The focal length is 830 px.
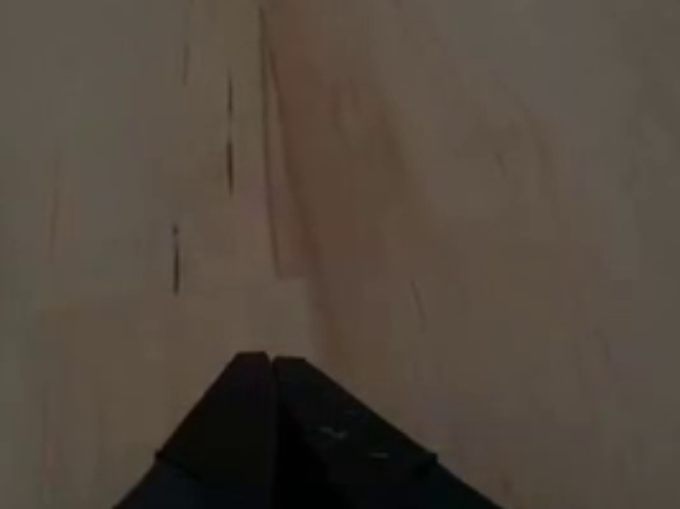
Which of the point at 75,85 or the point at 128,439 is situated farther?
the point at 75,85

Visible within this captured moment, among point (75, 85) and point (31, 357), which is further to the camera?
point (75, 85)

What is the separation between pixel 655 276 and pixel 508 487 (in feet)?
0.134

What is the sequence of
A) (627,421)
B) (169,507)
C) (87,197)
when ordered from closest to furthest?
1. (169,507)
2. (627,421)
3. (87,197)

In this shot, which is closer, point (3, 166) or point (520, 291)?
point (520, 291)

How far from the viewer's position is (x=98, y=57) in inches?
6.58

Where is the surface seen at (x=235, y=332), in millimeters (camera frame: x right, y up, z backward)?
(-17, -12, -128)

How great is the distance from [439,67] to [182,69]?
50 mm

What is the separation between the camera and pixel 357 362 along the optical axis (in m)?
0.124

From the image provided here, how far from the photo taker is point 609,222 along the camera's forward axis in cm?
13.7

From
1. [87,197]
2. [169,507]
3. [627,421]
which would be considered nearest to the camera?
[169,507]

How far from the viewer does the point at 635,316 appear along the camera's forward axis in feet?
0.416

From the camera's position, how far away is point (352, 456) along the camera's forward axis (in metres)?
0.077

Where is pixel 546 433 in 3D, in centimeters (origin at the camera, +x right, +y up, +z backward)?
(2.7, -2.4, -11.7)

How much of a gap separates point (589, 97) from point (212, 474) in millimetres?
108

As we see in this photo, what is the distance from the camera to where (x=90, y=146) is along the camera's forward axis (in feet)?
0.501

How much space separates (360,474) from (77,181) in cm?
9.5

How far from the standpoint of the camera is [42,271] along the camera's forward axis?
0.136m

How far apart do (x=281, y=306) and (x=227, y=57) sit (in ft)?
0.198

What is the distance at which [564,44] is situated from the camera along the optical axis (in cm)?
16.1

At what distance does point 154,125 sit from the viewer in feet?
0.508

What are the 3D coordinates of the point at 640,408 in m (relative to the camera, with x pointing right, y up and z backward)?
(0.040, -0.021, -0.119)
